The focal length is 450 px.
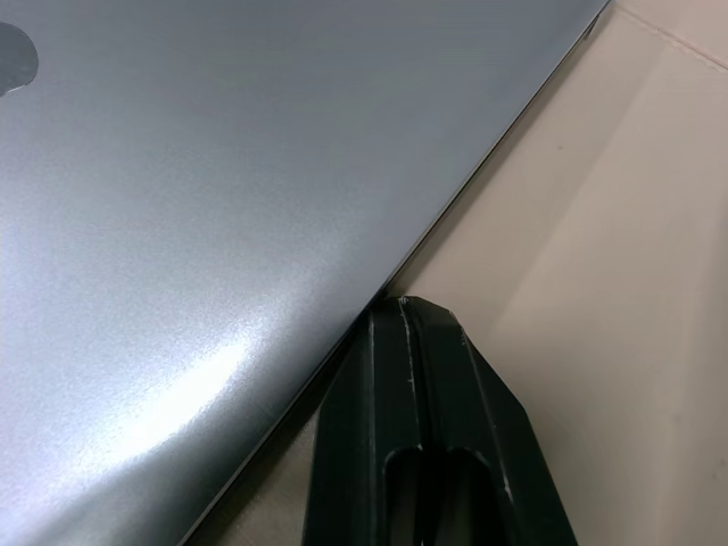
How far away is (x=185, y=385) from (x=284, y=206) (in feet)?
0.118

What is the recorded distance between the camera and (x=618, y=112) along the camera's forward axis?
13.2cm

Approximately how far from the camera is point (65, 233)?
0.263 feet

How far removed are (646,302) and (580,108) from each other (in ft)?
0.189

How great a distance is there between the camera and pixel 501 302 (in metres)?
0.106

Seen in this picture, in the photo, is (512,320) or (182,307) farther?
(512,320)

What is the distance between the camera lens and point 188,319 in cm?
7.6

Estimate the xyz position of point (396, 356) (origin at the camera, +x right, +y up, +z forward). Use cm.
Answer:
(0.5, -1.3, 6.8)

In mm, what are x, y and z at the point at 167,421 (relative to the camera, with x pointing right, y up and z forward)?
(-30, -23, 70)

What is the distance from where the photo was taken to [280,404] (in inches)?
2.90

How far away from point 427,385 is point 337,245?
0.031 m

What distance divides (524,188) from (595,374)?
0.160 ft

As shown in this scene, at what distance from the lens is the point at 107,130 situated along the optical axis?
0.288ft

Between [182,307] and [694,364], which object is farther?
[694,364]

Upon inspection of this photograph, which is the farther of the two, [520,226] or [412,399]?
[520,226]

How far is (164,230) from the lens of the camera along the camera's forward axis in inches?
3.26

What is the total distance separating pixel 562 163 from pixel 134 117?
10.5 cm

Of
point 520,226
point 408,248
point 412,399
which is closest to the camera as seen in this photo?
point 412,399

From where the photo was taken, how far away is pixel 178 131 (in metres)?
0.090

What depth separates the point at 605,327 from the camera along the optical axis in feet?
0.355

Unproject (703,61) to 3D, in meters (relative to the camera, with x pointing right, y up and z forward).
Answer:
(0.113, 0.069, 0.148)

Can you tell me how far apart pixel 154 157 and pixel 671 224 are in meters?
0.130

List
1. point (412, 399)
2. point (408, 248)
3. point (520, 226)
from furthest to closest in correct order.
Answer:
point (520, 226) > point (408, 248) > point (412, 399)
